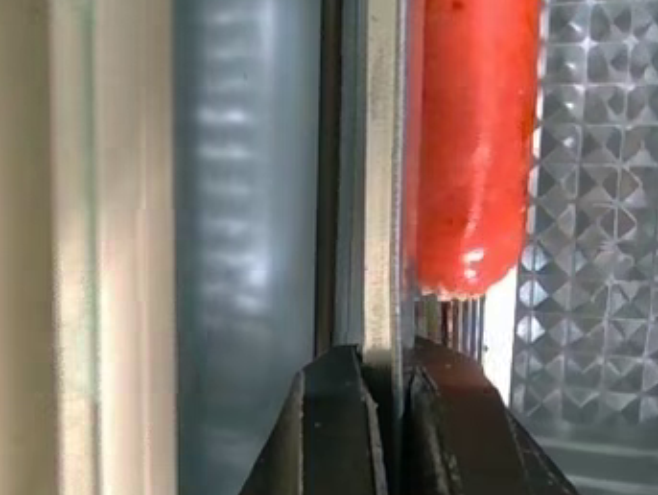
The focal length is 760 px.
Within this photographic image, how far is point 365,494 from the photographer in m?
0.063

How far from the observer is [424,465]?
71mm

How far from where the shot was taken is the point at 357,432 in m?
0.070

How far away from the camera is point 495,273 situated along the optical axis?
112mm

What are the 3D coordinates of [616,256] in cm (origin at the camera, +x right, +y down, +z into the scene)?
(13.6, 0.4, 36.0)

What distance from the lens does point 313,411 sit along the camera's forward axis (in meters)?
0.072

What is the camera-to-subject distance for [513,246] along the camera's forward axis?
11.4 cm

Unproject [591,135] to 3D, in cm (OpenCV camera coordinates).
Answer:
(12.1, -5.1, 35.4)

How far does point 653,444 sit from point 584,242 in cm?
9.8

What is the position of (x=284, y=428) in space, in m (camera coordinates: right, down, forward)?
(-0.004, 0.017, 0.071)

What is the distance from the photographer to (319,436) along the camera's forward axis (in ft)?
0.225

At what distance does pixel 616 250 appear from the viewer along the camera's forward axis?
0.360 meters

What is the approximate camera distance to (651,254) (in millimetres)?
356
